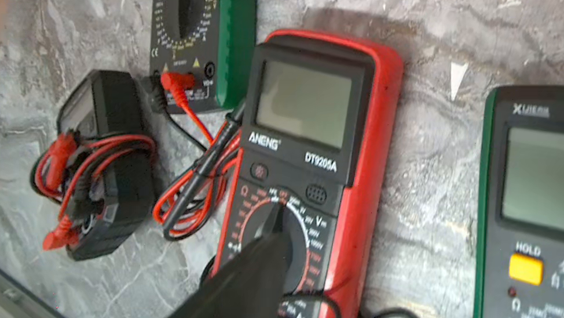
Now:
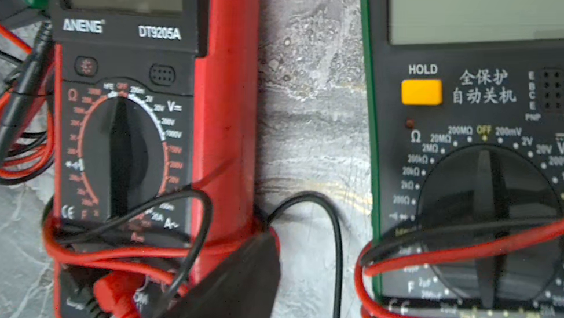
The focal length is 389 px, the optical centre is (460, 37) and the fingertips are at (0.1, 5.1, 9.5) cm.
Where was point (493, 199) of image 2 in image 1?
out of view
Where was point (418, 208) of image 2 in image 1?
out of view
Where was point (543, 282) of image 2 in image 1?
out of view
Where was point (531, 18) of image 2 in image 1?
out of view
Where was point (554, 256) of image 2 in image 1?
out of view
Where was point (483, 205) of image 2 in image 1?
out of view
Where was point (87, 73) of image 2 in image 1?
[258, 177]
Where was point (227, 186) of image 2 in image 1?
[347, 295]
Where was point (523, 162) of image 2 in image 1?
out of view
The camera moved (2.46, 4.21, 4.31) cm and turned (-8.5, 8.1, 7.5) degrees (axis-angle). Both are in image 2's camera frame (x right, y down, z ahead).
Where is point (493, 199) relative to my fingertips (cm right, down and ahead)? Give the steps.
In image 1: out of view, so can't triangulate
Estimated depth ≈ 11.2 cm
Right of the camera ≈ 1.0 cm
Down from the camera ≈ 4.3 cm
From the fingertips = (right, down, depth) − fingertips = (1.0, 4.3, 11.2) − (0.1, 5.1, 9.5) = (0.9, -0.8, 1.7) cm
Between the fingers? no
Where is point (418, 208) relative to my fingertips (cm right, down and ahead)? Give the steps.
In image 1: out of view, so can't triangulate
Estimated depth ≈ 12.1 cm
Right of the camera ≈ -1.3 cm
Down from the camera ≈ 4.9 cm
From the fingertips = (right, down, depth) − fingertips = (-1.3, 4.9, 12.1) − (0.1, 5.1, 9.5) = (-1.4, -0.2, 2.6) cm
Between the fingers? no
